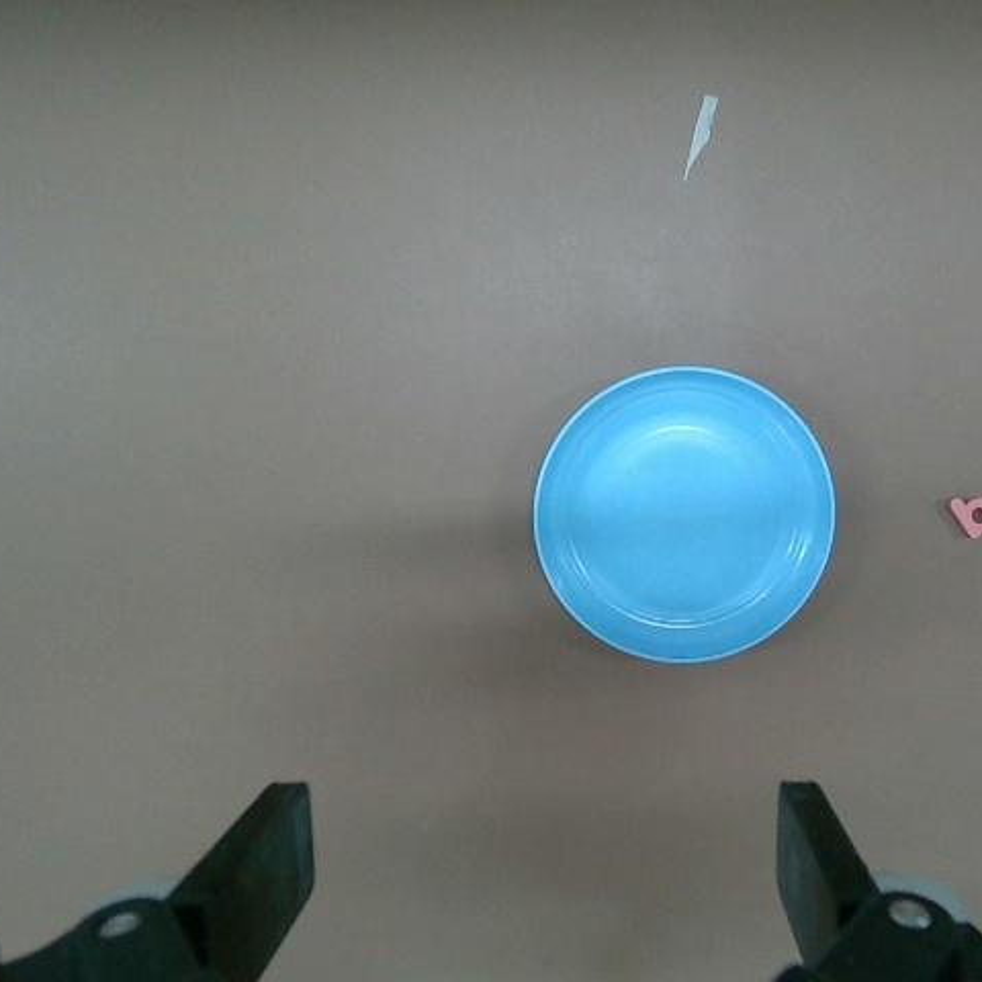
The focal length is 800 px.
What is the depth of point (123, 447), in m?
0.542
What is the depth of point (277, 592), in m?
0.557
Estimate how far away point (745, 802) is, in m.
0.579
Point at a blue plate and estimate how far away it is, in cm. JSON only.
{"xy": [684, 510], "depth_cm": 54.0}
